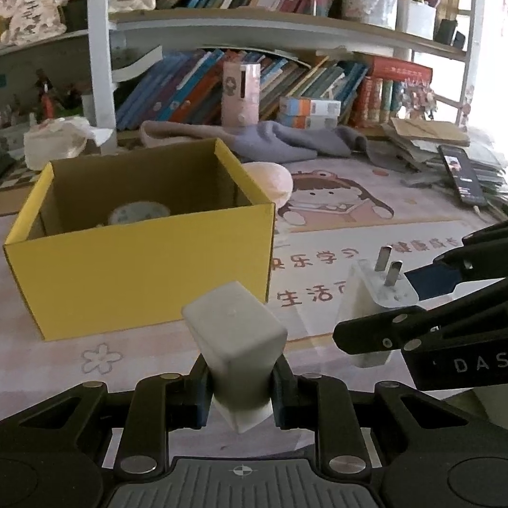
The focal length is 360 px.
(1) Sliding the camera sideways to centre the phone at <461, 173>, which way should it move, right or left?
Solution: Right
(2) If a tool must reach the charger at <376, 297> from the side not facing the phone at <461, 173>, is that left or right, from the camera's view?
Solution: Left
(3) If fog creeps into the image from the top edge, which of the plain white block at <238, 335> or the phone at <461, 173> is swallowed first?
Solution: The phone
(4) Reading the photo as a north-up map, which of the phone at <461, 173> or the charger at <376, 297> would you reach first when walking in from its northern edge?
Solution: The phone
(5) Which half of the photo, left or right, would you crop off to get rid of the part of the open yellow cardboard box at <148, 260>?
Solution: Left
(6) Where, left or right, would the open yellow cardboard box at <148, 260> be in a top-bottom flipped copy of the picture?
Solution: Left
